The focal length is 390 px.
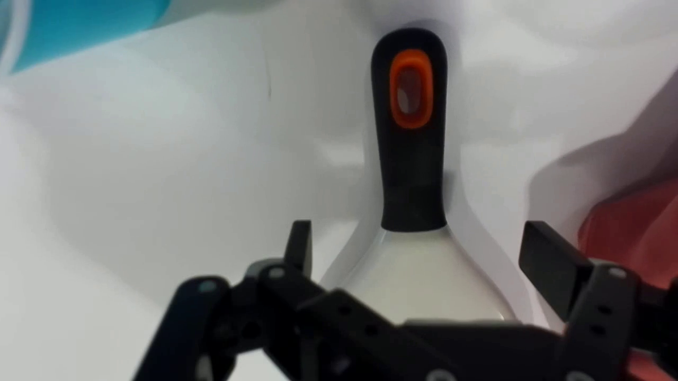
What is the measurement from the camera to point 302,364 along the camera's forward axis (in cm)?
9.9

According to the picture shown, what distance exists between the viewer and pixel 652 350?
11.5 cm

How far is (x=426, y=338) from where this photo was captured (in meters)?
0.090

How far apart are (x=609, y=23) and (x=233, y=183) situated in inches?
8.98

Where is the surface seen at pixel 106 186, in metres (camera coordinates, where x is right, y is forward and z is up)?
(-0.156, 0.259, 0.004)

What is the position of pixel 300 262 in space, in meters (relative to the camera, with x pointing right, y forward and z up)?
(-0.014, 0.126, -0.023)

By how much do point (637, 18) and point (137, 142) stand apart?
28.7cm

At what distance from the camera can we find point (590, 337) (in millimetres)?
82

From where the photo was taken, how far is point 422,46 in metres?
0.191

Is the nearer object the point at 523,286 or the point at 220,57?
the point at 220,57

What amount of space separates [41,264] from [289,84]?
24.3 cm

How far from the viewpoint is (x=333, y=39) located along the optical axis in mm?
209

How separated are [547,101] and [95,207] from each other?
29.5 cm

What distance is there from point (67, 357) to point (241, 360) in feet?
0.518

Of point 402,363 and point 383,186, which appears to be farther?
point 383,186

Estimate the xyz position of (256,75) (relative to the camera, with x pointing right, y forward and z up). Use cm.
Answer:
(-4.8, 21.9, 6.6)

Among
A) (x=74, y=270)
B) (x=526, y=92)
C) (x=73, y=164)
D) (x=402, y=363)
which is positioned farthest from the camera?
(x=74, y=270)

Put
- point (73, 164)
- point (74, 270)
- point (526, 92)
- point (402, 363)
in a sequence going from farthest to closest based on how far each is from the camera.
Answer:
1. point (74, 270)
2. point (73, 164)
3. point (526, 92)
4. point (402, 363)

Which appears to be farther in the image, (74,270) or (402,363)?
(74,270)

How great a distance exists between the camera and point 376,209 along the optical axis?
9.90 inches

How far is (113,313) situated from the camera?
313 mm

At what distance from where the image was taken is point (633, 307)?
3.66 inches

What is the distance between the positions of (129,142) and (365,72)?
0.153m
